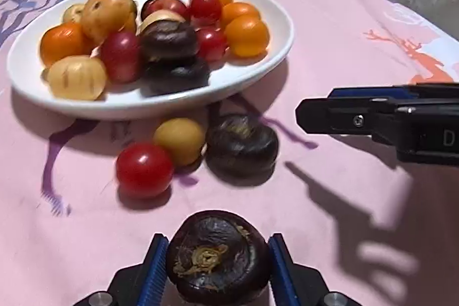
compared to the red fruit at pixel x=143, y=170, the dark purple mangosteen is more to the right in this shot.
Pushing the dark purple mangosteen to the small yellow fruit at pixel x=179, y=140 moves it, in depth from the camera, farther
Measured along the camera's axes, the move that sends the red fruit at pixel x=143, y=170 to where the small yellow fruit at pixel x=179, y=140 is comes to 1.6 centimetres to the right, 1.6 centimetres up and 1.9 centimetres forward.
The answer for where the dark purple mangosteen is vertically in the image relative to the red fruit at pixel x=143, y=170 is down.
